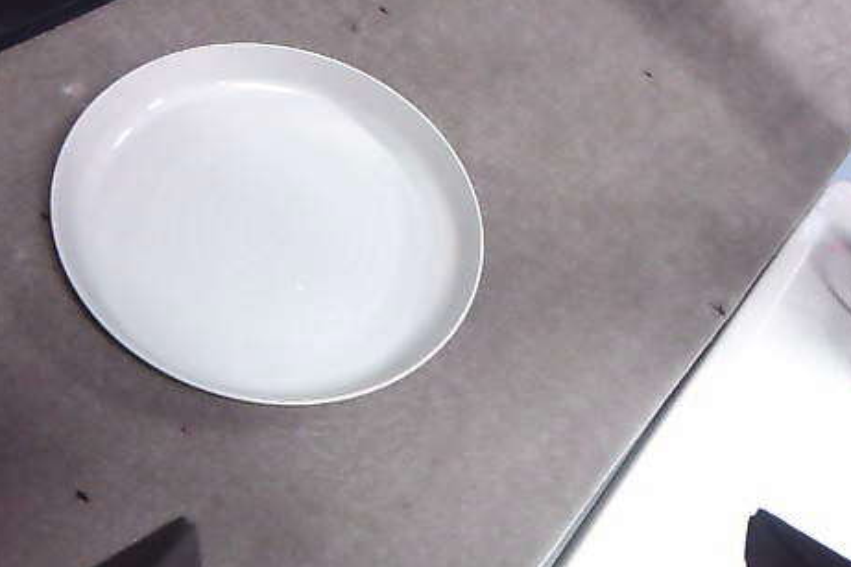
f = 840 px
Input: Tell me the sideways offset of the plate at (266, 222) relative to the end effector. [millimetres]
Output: left 97
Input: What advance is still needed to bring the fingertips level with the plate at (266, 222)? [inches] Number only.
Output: 10.8
